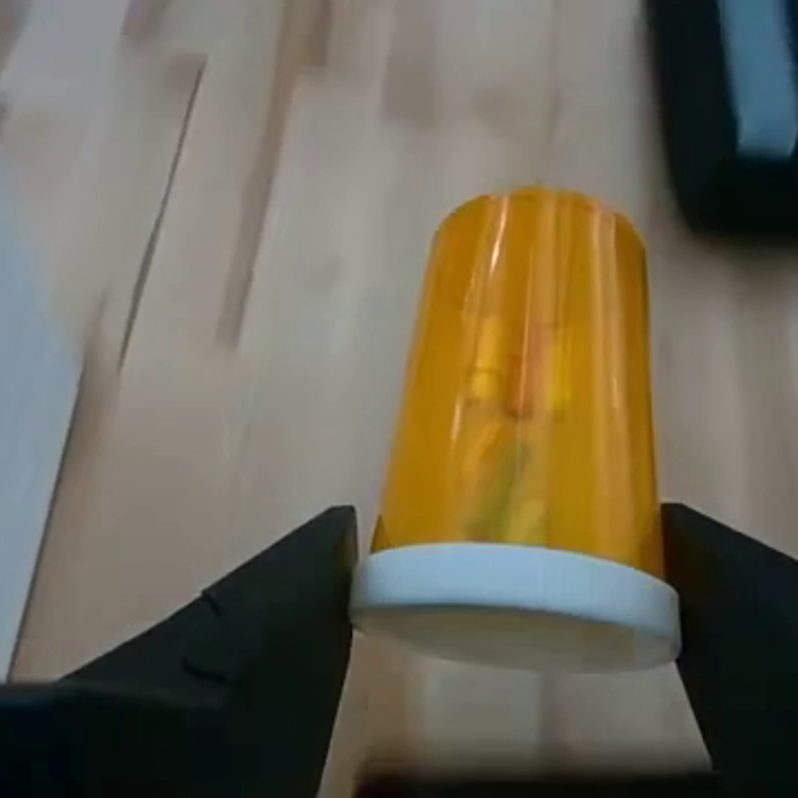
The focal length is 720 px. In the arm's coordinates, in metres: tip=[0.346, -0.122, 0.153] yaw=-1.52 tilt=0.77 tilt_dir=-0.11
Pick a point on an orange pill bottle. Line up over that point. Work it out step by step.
Orange pill bottle: pixel (515, 422)
Where the gripper would land: (511, 530)
Offset right in the image ≈ -0.006 m
Offset up in the image ≈ 0.007 m
Image right, in the arm's axes = (cos(yaw), sin(yaw)) = (cos(-1.52), sin(-1.52)) = (0.051, -0.999)
Image up, in the arm's axes = (-sin(yaw), cos(yaw)) = (0.999, 0.051)
Move = offset right × image right + offset up × image up = -0.006 × (0.051, -0.999) + 0.007 × (0.999, 0.051) = (0.007, 0.006) m
Goal = tip + move = (0.346, -0.122) + (0.007, 0.006) = (0.353, -0.116) m
Length of the move = √(0.007² + 0.006²) = 0.009 m
Lined up before moving (within 0.02 m)? 0.009 < 0.02, so yes
